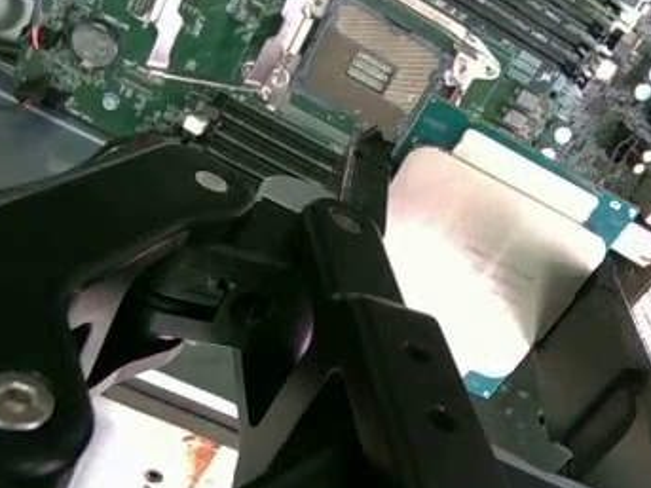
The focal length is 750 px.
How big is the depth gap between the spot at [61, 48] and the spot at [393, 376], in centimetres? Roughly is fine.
28
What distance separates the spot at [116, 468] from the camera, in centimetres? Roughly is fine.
47
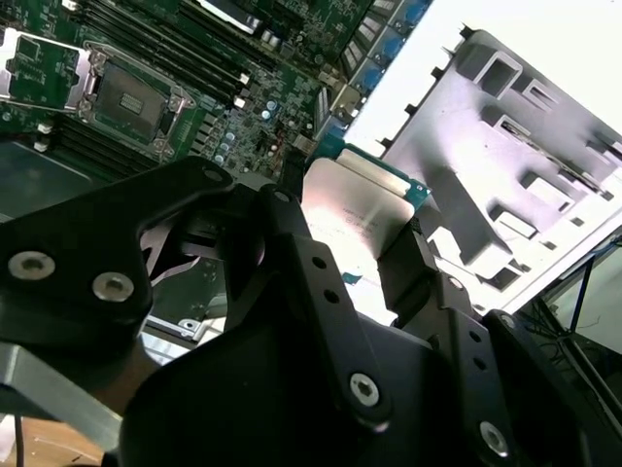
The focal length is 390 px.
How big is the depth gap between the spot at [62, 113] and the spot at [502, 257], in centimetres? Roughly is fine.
6
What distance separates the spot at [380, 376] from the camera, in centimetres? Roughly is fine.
7
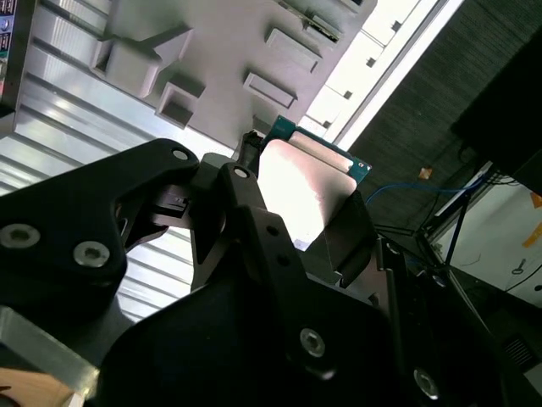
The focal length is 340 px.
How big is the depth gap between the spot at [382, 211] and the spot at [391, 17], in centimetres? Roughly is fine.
114
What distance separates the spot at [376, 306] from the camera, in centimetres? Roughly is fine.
9
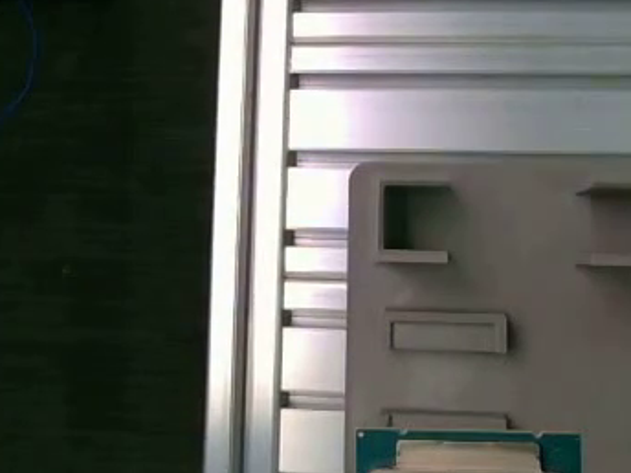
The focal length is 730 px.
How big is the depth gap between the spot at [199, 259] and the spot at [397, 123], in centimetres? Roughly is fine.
88
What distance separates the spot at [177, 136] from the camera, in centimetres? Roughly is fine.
124
